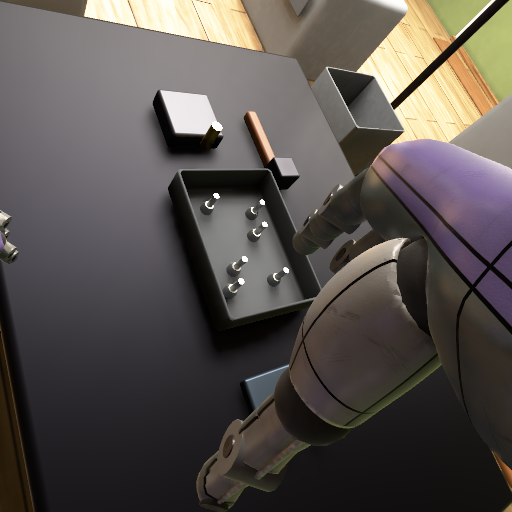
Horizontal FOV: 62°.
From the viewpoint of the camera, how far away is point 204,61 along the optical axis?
105.8 centimetres

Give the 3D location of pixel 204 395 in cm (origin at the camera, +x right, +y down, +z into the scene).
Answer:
(-8.2, 22.2, 68.1)

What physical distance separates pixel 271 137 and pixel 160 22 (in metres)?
1.652

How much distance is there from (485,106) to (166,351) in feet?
14.559

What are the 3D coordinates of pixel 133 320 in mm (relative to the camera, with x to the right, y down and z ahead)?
(-195, 102, 679)

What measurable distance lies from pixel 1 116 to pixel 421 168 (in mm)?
808

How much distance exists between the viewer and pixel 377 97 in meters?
2.117

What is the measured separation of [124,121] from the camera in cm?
85.0

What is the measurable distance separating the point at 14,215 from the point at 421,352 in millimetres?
708

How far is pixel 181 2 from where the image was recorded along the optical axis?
2.458 metres

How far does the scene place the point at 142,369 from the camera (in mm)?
652

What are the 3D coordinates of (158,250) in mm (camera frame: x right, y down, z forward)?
(-173, -10, 757)

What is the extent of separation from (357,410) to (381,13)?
277.3cm

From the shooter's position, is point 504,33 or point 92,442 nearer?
point 92,442

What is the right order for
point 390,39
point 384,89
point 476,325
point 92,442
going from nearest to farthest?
point 476,325, point 92,442, point 384,89, point 390,39

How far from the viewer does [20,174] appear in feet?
2.278

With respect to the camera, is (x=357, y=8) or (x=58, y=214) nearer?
(x=58, y=214)

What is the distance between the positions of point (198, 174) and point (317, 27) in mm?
1905

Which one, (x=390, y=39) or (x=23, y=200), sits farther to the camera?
(x=390, y=39)

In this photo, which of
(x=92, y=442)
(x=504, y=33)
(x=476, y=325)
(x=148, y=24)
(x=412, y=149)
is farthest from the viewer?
(x=504, y=33)

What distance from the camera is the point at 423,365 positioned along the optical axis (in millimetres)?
88

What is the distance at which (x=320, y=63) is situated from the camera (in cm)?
260.0

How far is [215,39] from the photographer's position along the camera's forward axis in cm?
246.1
